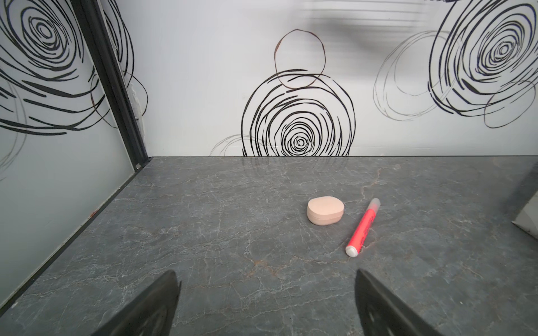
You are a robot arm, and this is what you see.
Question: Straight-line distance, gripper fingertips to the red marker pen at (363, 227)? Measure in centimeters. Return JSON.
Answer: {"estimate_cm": 23.6}

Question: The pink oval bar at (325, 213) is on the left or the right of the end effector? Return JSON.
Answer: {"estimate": "right"}

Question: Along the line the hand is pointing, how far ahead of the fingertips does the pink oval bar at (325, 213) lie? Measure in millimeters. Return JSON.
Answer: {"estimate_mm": 164}

